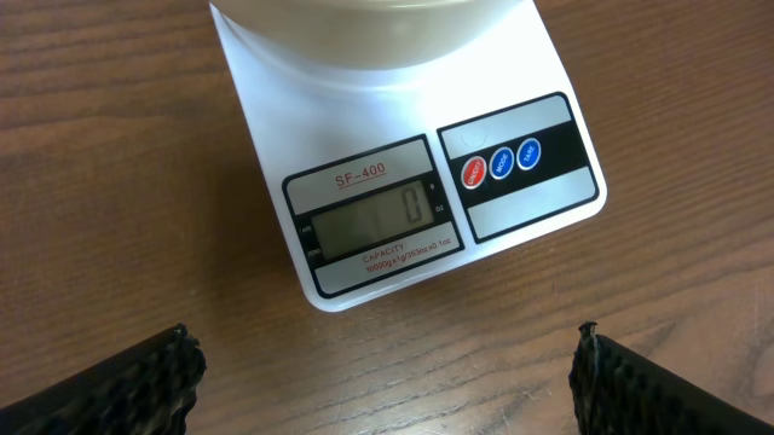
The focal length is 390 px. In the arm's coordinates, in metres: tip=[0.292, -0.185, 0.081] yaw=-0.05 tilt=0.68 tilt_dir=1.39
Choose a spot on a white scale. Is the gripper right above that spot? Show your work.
White scale: at (428, 158)
Spot straight below the gripper: (367, 331)
Error right in the image ≈ 0.025 m
Error up in the image ≈ 0.076 m
Image right, in the arm's axes = (cos(yaw), sin(yaw)) = (cos(-0.05), sin(-0.05)) = (0.999, -0.050)
Image up, in the arm's axes = (-sin(yaw), cos(yaw)) = (0.050, 0.999)
Move = error right × image right + error up × image up = 0.025 × (0.999, -0.050) + 0.076 × (0.050, 0.999) = (0.029, 0.075) m
Target = tip + move = (0.292, -0.185) + (0.029, 0.075) = (0.321, -0.110) m
Distance to move = √(0.029² + 0.075²) = 0.080 m
Lined up (within 0.02 m)? 0.080 ≥ 0.02, so no
